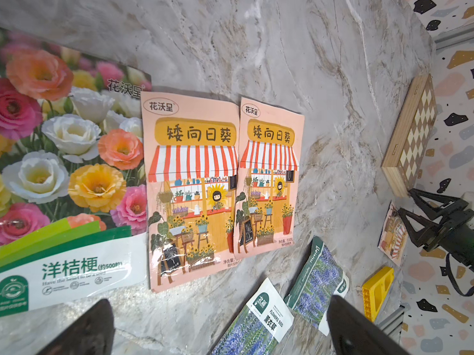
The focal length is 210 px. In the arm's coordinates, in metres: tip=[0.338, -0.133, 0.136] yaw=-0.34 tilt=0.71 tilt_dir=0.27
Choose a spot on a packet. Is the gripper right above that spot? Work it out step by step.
Packet: at (262, 324)
Where the gripper would land: (145, 237)
Gap right in the image ≈ 0.153 m
Gap up in the image ≈ -0.143 m
Image right, in the arm's axes = (cos(yaw), sin(yaw)) = (cos(-0.34), sin(-0.34)) = (0.943, -0.333)
Image up, in the arm's axes = (-sin(yaw), cos(yaw)) = (0.333, 0.943)
Move = gap right × image right + gap up × image up = 0.153 × (0.943, -0.333) + (-0.143) × (0.333, 0.943) = (0.097, -0.186) m
Target = tip + move = (0.338, -0.133) + (0.097, -0.186) = (0.435, -0.319) m
Length of the move = √(0.097² + (-0.186)²) = 0.210 m
Lined up (within 0.02 m)? 0.210 ≥ 0.02, so no
